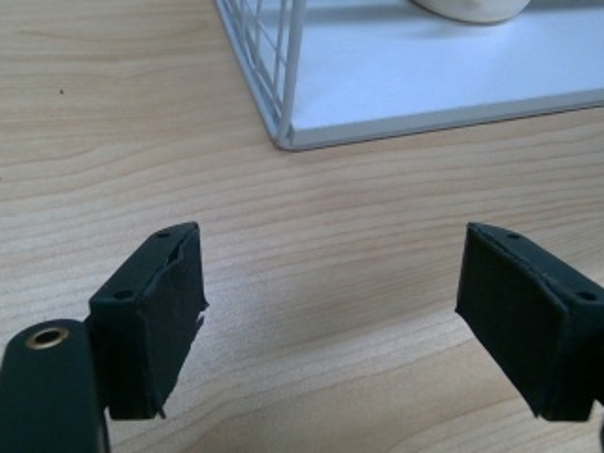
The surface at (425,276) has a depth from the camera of 0.159 m.
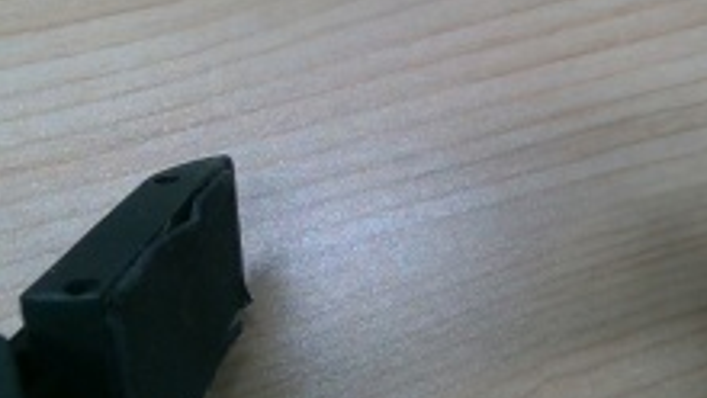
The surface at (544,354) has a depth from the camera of 0.100 m.
